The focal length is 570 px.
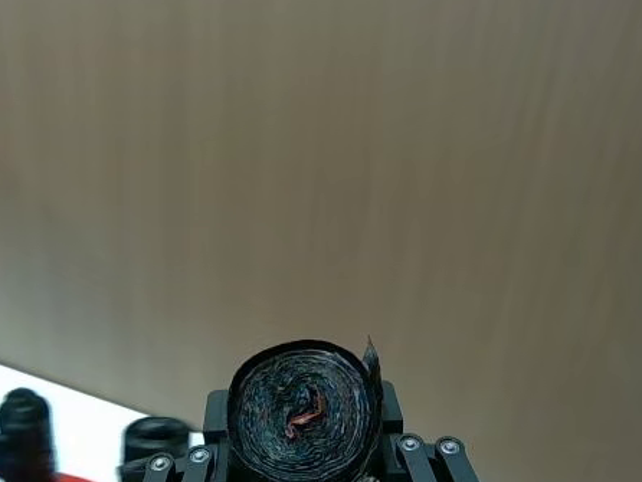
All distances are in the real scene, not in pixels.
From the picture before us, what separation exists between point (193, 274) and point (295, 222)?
12.0 cm

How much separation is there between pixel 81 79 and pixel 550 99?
38.6 cm

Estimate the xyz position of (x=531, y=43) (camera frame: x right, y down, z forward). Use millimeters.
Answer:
(139, -131, 379)

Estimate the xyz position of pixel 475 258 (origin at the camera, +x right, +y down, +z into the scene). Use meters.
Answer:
(0.118, 0.013, 0.442)

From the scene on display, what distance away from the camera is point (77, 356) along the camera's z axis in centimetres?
61.3

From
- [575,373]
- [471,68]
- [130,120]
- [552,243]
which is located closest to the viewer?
[471,68]

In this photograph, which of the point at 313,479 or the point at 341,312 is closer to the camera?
the point at 313,479

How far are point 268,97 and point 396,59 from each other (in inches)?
4.10

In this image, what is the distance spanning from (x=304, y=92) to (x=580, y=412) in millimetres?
332

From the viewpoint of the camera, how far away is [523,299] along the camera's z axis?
442mm

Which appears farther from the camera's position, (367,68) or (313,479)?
(367,68)

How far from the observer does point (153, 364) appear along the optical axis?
58.2 centimetres

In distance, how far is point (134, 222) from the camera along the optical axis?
52.7 centimetres

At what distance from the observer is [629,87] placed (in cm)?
37.1

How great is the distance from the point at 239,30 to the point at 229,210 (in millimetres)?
150

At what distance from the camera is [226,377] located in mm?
559

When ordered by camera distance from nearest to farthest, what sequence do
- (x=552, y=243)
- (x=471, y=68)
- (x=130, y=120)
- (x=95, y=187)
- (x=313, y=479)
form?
(x=313, y=479) → (x=471, y=68) → (x=552, y=243) → (x=130, y=120) → (x=95, y=187)

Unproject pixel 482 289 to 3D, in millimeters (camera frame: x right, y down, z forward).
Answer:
(125, 38, 449)

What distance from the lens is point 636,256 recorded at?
15.98 inches

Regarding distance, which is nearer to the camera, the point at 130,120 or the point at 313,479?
the point at 313,479

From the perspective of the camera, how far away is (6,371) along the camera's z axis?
25.41 inches

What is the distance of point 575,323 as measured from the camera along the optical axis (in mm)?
436

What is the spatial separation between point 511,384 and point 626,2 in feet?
0.952
